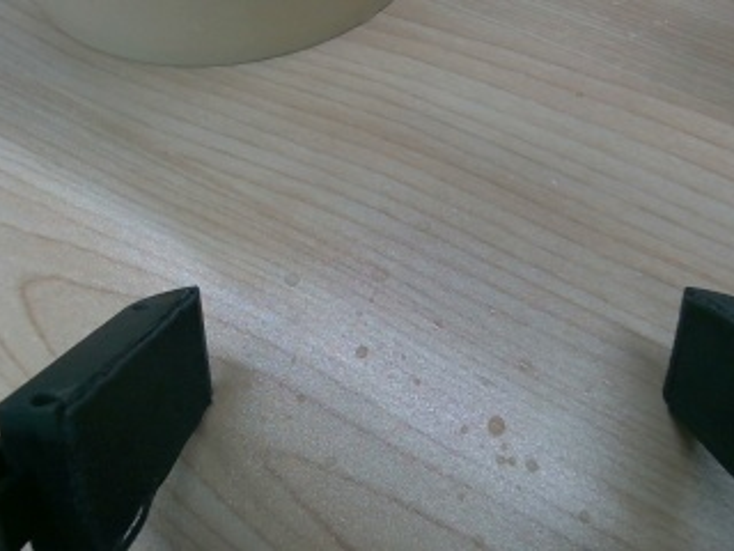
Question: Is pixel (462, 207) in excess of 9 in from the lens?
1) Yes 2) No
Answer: 2

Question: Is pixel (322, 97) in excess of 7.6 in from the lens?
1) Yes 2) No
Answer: 2

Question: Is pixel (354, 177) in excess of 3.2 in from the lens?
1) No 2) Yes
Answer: 2

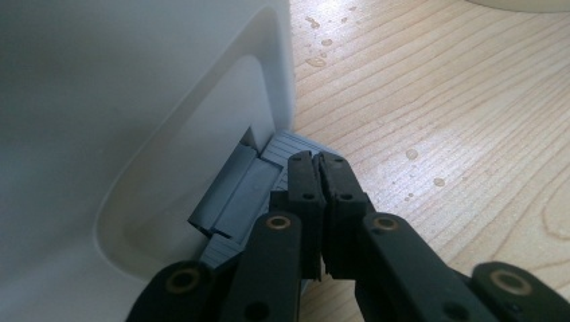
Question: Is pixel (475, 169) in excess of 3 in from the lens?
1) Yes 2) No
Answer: 1

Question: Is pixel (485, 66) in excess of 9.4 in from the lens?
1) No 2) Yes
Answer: 1

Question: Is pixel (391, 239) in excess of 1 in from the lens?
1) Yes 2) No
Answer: 1

